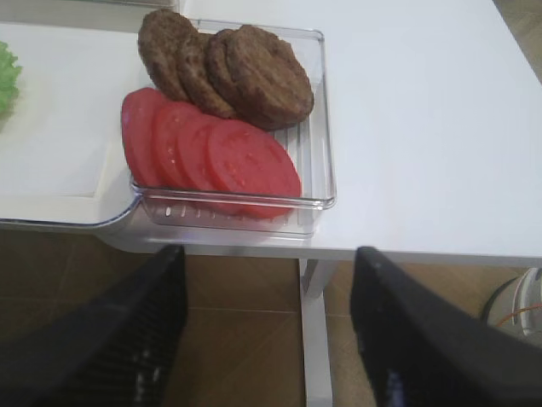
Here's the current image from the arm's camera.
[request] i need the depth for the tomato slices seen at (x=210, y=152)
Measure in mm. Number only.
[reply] 278
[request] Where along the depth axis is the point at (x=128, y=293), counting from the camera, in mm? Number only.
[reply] 88
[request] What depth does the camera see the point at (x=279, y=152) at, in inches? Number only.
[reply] 12.9
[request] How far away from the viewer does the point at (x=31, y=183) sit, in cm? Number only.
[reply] 30.7
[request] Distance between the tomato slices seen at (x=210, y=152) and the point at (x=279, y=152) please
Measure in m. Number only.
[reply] 0.068
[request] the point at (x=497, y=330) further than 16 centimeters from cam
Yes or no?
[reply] No.
